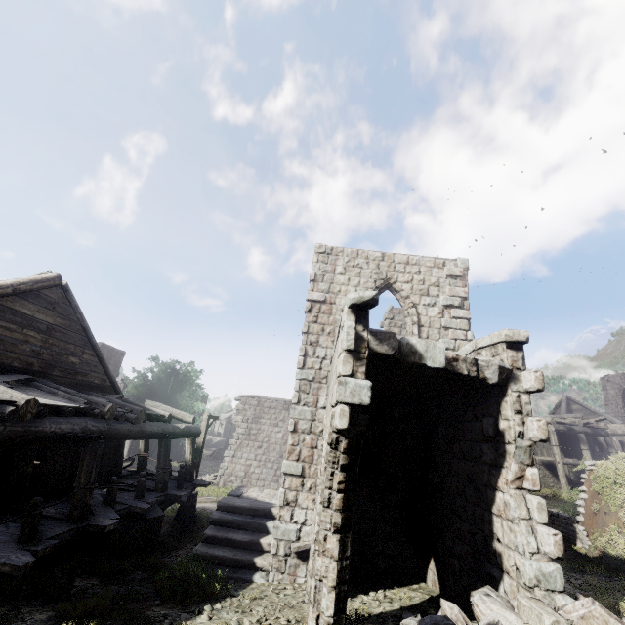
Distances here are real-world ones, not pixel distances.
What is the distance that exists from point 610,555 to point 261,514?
11.2m

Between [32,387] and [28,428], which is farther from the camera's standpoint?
[32,387]

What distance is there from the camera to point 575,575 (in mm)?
9188

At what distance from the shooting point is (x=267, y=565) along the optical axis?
9.27m

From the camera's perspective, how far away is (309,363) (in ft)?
35.6

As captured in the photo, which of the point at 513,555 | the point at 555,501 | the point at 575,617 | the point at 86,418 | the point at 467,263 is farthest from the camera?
the point at 555,501

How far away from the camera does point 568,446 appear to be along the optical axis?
79.3ft

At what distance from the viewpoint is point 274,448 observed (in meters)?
23.2

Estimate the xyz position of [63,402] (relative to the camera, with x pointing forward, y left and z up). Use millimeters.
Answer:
(7461, 5934, -2157)

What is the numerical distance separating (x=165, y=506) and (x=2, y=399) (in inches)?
298

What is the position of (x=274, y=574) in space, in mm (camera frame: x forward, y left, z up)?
(8781, 1056, -7368)

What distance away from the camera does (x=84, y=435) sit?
7.50 metres

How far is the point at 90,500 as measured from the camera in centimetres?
763

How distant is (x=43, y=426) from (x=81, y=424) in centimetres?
101

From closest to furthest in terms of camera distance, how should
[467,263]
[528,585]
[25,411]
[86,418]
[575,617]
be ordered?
[575,617] → [528,585] → [25,411] → [86,418] → [467,263]

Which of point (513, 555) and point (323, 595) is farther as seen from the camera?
point (513, 555)

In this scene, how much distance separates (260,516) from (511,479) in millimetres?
8802

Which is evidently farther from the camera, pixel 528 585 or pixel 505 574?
pixel 505 574

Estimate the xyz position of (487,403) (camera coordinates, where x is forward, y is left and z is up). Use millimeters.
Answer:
(6512, -3653, -1903)

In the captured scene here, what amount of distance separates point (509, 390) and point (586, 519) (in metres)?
11.4

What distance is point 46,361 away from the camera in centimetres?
926

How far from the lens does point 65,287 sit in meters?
9.68

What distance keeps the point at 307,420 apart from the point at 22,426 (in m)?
6.97
